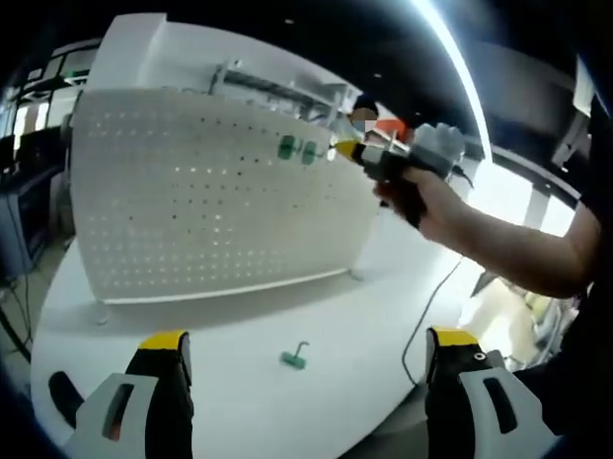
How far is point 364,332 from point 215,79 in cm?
290.9

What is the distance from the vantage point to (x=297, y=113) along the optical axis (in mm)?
2756

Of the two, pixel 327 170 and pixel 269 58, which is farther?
pixel 269 58

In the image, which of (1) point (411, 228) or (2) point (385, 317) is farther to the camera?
(1) point (411, 228)

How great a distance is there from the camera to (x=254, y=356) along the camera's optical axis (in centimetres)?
29.4

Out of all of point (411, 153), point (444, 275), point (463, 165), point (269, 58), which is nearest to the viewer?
point (411, 153)

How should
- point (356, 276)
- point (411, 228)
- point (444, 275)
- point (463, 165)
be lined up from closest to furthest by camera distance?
point (356, 276) → point (444, 275) → point (411, 228) → point (463, 165)

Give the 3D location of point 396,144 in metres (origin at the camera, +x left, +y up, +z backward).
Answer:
(-1.832, 1.742, -3.768)

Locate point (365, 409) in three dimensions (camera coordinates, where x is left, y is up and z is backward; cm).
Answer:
(-9.5, -28.5, -23.2)

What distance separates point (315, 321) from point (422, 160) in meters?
0.36

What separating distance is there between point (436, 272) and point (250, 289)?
2.711ft

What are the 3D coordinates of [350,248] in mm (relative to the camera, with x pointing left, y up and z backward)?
(-132, -55, -612)

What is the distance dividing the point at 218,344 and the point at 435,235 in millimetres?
370

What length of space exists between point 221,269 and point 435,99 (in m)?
4.00

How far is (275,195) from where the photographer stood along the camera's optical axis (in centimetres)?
38.4

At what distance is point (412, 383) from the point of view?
0.28 metres

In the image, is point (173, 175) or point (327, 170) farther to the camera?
point (327, 170)

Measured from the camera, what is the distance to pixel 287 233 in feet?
1.45

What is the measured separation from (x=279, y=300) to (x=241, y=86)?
272.2 cm

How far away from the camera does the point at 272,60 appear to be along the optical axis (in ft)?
7.18

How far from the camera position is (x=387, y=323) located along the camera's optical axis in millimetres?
451

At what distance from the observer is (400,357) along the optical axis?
35.0cm

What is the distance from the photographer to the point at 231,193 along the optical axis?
0.33m
